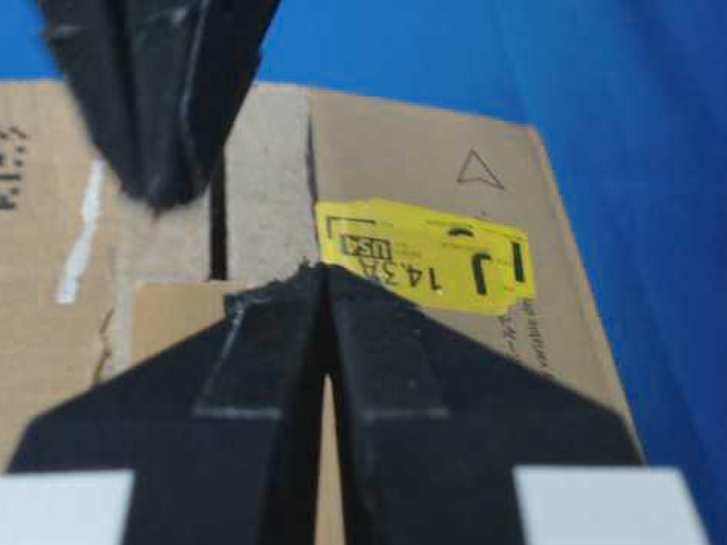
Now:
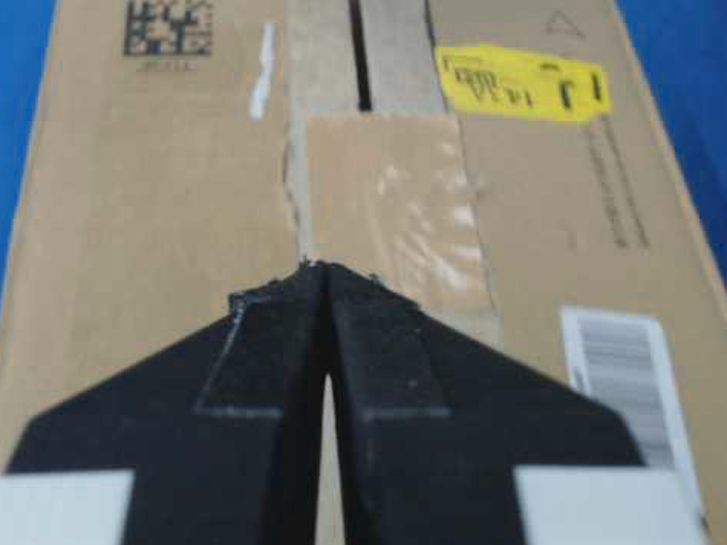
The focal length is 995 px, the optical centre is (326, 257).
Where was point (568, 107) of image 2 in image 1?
[483, 292]
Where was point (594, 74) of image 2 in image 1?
[516, 243]
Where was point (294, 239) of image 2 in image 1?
hidden
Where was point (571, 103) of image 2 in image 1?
[487, 286]
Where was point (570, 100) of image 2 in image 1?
[485, 281]
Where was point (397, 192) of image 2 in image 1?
hidden
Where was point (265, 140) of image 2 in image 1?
[76, 342]
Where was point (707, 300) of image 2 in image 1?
out of view
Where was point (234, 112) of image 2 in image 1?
[37, 295]
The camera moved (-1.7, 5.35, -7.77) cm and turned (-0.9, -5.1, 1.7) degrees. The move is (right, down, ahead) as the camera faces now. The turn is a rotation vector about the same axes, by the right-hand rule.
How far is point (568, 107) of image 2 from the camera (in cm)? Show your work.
Match in image 1: (483, 292)
Lens distortion: small
With the camera's turn undone = (483, 292) rotated by (0.9, 5.1, -1.7) degrees = (576, 271)
Disparity in y = 271 - 107 = 164 px
Pixels from centre = 271 - 257 = 14 px
Depth = (focal length * move down - pixels from centre * move ahead) / disparity = (995 * 5.35 - 14 * (-7.77)) / 164 = (5323.25 - (-108.78)) / 164 = 5432.03 / 164 = 33.1 cm
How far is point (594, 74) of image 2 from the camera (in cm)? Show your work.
Match in image 1: (516, 243)
Lens distortion: small
With the camera's turn undone = (516, 243) rotated by (0.9, 5.1, -1.7) degrees = (609, 220)
Disparity in y = 220 - 74 = 146 px
Pixels from centre = 220 - 257 = -37 px
Depth = (focal length * move down - pixels from centre * move ahead) / disparity = (995 * 5.35 - (-37) * (-7.77)) / 146 = (5323.25 - 287.49) / 146 = 5035.76 / 146 = 34.5 cm
